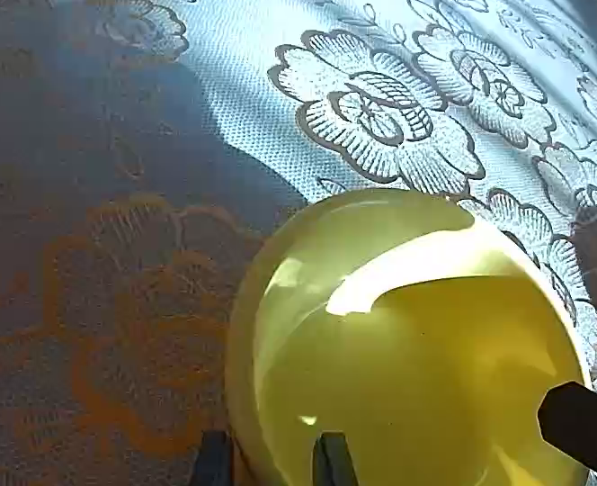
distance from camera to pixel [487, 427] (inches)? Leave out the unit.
6.5

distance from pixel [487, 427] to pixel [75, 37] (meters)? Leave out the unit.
0.223

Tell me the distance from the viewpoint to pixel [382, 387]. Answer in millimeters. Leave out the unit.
169

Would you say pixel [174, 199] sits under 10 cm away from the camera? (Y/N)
N

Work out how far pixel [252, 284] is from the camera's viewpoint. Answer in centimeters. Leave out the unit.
13.6

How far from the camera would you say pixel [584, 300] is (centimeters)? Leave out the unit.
25.2

